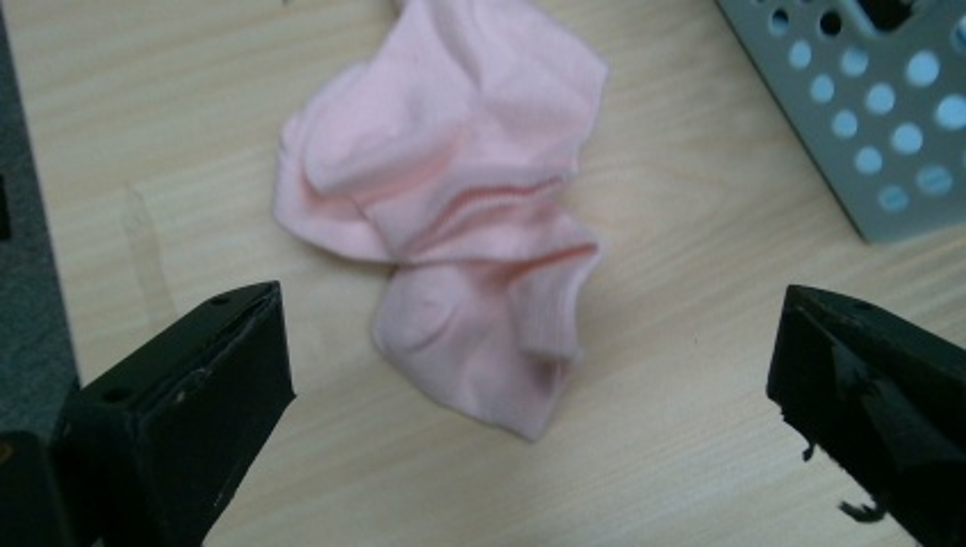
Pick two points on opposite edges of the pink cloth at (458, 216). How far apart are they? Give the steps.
Physical span ≈ 11.1 cm
Edge pixels: (275, 210), (574, 221)
Span in pixels = sqrt((574 - 275)^2 + (221 - 210)^2) = 299 px
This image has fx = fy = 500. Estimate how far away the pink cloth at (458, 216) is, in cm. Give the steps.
Distance = focal length * physical span / span in pixels = 500 * 11.1 / 299 = 18.6 cm
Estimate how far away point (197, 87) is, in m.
0.194
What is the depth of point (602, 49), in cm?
20.3
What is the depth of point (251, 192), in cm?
18.5
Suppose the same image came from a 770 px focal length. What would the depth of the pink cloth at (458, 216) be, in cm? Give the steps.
Distance = focal length * physical span / span in pixels = 770 * 11.1 / 299 = 28.6 cm
